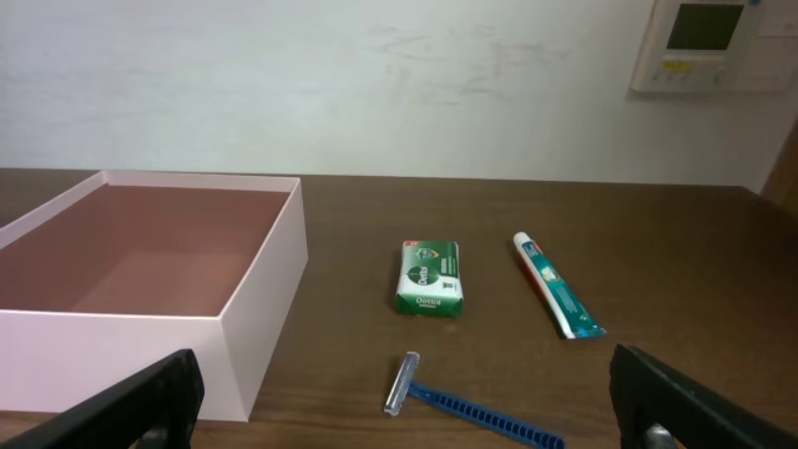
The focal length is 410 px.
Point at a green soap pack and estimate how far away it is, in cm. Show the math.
Pixel: (430, 288)
Edges: (399, 278), (459, 278)
Apparent span = 459 - 399 = 60 px
Physical span ≈ 5.3 cm
Depth = focal length × physical span / apparent span = 410 × 5.3 / 60 = 36.2 cm
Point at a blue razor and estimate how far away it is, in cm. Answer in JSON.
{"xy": [458, 407], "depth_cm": 27.2}
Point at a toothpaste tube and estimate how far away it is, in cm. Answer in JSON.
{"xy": [577, 324], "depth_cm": 33.6}
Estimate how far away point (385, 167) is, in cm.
62.5
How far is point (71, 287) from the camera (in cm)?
35.5
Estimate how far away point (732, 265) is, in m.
0.439
